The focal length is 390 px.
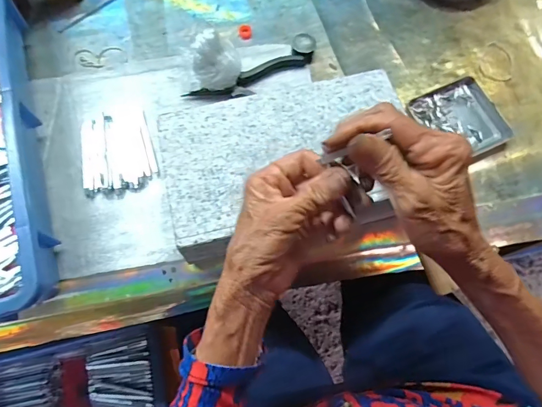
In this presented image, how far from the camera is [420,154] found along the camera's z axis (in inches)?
9.10

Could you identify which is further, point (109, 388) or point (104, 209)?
point (109, 388)

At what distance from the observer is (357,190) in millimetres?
262

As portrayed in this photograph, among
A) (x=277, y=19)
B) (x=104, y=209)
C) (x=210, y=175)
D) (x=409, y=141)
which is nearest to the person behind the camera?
(x=409, y=141)

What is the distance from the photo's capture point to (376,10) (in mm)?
546

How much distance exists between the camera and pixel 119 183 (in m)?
0.437

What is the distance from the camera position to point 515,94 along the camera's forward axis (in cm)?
49.1

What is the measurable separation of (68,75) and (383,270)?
0.463 metres

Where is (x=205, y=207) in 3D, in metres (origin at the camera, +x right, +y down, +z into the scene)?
(-0.060, 0.003, 0.357)

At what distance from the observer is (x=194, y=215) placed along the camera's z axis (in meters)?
0.354

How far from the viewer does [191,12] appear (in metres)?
0.538

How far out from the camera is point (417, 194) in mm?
230

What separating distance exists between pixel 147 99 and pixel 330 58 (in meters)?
0.241

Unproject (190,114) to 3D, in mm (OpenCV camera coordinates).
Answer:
(-81, -90, 390)

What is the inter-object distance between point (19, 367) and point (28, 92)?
0.411 metres

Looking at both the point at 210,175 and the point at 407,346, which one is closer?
the point at 210,175

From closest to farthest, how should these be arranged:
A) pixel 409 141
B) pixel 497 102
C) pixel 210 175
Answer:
pixel 409 141 < pixel 210 175 < pixel 497 102

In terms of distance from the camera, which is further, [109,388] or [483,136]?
[109,388]

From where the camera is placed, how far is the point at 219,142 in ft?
1.248

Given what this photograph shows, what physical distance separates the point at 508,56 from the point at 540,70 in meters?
0.042

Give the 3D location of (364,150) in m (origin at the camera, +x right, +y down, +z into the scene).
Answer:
(0.055, -0.031, 0.230)

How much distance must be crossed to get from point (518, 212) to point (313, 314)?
0.571 metres

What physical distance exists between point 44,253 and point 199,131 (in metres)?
0.188
